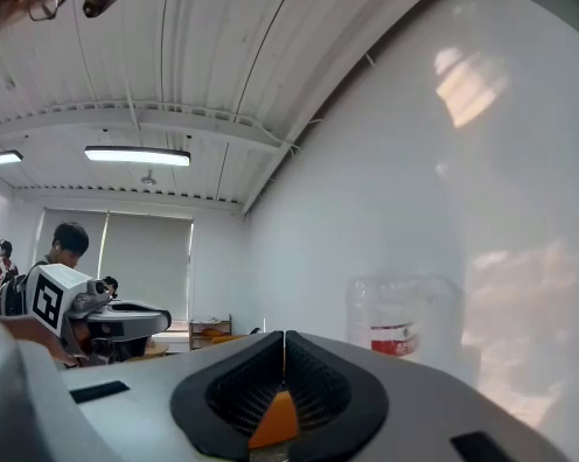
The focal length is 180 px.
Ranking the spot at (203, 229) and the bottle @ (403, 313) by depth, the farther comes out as the spot at (203, 229).
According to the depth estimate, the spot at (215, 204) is 9.6 ft from the camera.
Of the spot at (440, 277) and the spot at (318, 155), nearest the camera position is the spot at (440, 277).
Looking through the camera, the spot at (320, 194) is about 4.3 ft away.
